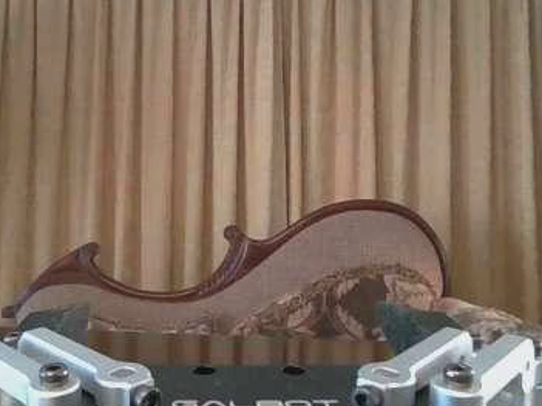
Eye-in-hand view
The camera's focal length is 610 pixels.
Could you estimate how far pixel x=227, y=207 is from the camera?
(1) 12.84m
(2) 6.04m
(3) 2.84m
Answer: (3)
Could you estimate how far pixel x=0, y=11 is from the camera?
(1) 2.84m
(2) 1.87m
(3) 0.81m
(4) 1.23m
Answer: (1)
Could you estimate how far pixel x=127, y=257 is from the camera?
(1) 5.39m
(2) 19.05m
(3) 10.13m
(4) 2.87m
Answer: (4)
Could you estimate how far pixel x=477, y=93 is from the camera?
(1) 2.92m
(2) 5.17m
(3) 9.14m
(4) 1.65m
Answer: (1)
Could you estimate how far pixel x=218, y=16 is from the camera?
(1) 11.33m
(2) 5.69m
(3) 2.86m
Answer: (3)
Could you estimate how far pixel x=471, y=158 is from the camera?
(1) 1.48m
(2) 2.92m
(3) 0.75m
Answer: (2)
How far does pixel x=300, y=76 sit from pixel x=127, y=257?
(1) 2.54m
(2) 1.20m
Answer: (2)
